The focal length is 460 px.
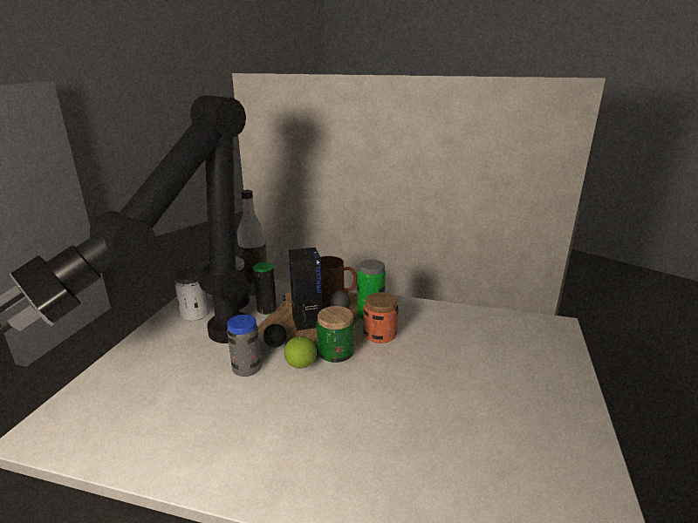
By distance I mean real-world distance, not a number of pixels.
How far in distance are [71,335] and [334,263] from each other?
70.02 inches

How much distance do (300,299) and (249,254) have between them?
9.53 inches

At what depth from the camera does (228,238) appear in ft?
3.444

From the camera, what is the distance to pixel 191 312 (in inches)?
47.36

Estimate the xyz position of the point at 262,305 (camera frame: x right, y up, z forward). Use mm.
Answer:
(-230, -117, 1232)

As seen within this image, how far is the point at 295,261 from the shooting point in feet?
3.593

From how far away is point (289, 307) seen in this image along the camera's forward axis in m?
1.259

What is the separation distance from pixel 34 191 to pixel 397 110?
170.4 centimetres

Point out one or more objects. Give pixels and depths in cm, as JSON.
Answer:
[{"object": "ball", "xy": [339, 299], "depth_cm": 122.8}, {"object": "box", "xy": [305, 287], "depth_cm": 113.1}, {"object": "jar", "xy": [380, 317], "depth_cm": 109.1}]

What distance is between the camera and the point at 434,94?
54.74 inches

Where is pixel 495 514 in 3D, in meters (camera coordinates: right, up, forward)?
(0.225, -0.390, 0.714)

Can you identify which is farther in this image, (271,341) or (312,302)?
(312,302)

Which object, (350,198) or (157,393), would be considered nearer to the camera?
(157,393)

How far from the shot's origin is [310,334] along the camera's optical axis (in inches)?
45.74

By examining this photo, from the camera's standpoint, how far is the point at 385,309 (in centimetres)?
108.5

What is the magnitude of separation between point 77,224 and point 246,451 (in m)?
1.993

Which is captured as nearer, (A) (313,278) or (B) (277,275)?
(A) (313,278)

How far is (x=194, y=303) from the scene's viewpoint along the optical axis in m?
1.195
